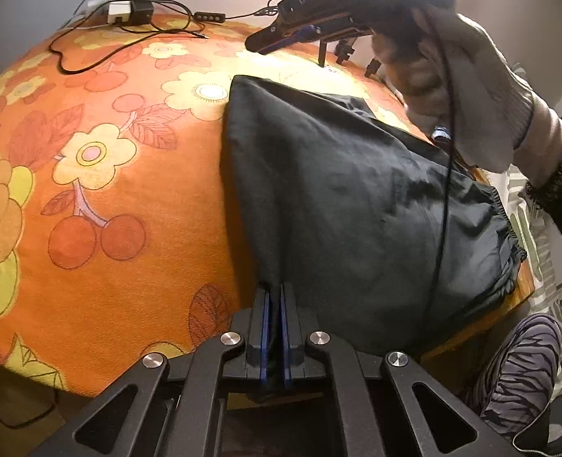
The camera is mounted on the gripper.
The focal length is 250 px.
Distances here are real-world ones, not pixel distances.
- Please determine how far apart the spot at (x=306, y=406) and the spot at (x=169, y=109) are. A rough figure will do.
- 0.24 m
- Please determine how far apart the spot at (x=406, y=30) and the spot at (x=324, y=76) are. A rough figure will do.
- 0.31 m
- Please determine how far apart the spot at (x=246, y=371) and the spot at (x=336, y=248) are. A rough figure will do.
- 0.10 m
- Range to the spot at (x=246, y=371)? A rough figure will do.
- 0.07 m
- Looking at this photo, what's the depth of the spot at (x=306, y=406)? A rough figure will do.
- 0.11 m
- Checking: how far is the spot at (x=372, y=163) from my camera right now? A rough figure will do.
- 0.21 m
- Which is farther from the spot the photo was taken from, the spot at (x=406, y=30) or the spot at (x=169, y=109)?
- the spot at (x=169, y=109)
- Looking at this photo, is the spot at (x=336, y=248) farther from the camera than the spot at (x=324, y=76)? True or false?
- false
